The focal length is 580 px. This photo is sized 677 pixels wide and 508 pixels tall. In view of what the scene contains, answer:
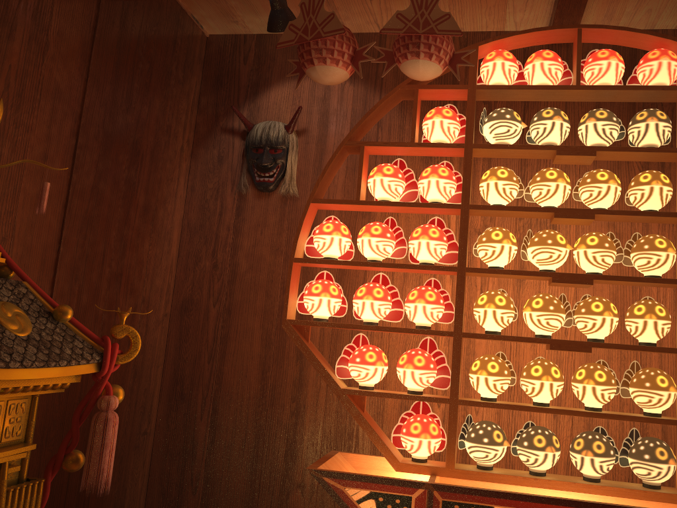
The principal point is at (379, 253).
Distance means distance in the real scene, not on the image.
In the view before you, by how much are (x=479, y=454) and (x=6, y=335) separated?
1.37 m

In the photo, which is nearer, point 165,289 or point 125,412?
point 125,412

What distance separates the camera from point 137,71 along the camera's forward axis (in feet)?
8.00

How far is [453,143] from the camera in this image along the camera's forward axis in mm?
2072

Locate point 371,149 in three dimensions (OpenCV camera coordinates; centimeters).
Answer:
(-3, -38, 216)

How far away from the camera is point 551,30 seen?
2082 mm

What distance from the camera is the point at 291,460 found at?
2.60 metres

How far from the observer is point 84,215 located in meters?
2.15

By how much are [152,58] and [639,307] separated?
220cm

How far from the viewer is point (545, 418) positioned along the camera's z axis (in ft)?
8.07

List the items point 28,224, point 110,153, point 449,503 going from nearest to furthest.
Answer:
point 449,503 < point 28,224 < point 110,153

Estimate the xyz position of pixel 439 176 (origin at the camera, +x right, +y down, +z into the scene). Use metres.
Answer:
(0.21, -0.27, 2.05)

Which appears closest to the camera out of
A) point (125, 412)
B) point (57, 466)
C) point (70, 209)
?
point (57, 466)

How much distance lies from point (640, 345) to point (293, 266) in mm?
1193

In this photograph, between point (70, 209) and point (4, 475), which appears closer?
point (4, 475)

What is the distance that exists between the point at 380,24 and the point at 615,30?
1162 mm

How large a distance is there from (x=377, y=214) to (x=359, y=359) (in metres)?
0.91

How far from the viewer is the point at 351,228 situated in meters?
2.73

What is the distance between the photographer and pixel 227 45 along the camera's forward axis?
300 centimetres

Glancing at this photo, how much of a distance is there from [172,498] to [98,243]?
123 cm

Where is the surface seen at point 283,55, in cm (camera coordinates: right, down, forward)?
(-48, -99, 294)

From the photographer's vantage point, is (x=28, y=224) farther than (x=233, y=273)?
No

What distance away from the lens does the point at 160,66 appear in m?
2.61
